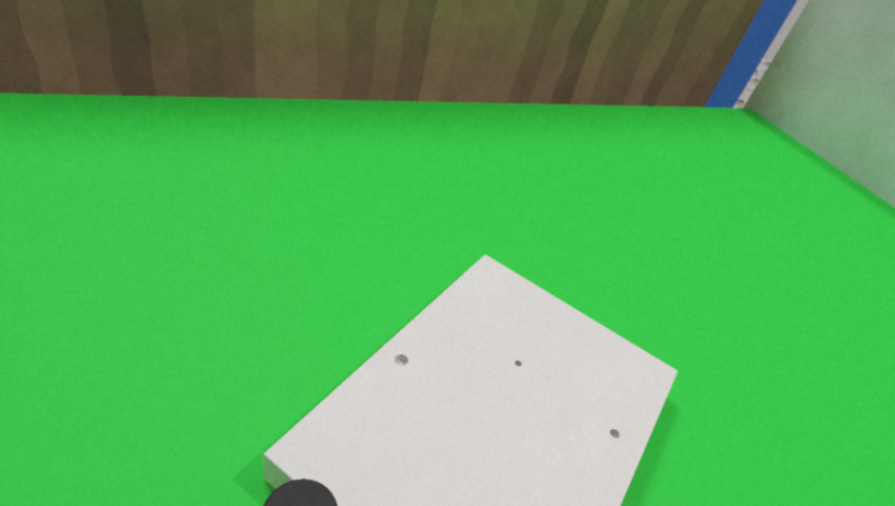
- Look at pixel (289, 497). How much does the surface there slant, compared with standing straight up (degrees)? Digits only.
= 90
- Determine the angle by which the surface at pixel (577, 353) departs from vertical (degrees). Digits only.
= 90
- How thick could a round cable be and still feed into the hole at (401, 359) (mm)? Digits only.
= 9
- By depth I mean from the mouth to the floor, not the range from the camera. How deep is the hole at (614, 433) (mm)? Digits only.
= 4
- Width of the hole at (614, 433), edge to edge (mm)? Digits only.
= 6
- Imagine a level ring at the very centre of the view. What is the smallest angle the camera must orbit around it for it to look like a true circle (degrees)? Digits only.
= 50
